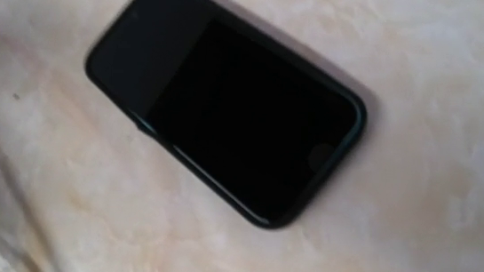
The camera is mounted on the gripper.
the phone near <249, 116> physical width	0.08 metres
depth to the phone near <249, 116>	0.21 metres
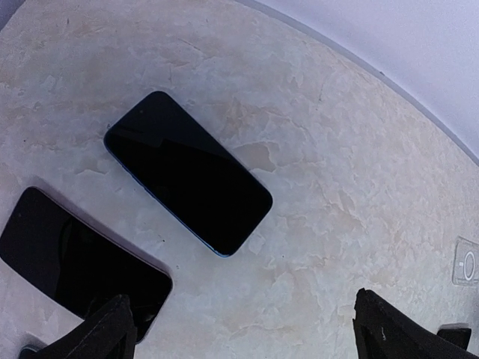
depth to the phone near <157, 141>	0.21 metres
